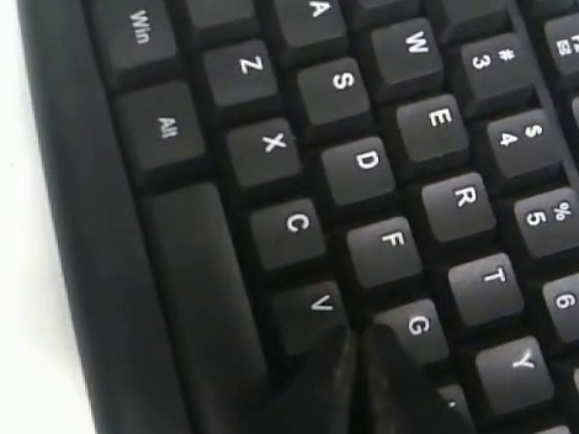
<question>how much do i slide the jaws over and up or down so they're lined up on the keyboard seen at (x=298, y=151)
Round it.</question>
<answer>Left 0.01 metres; up 0.04 metres.</answer>
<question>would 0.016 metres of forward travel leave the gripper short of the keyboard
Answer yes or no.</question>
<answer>Yes.</answer>
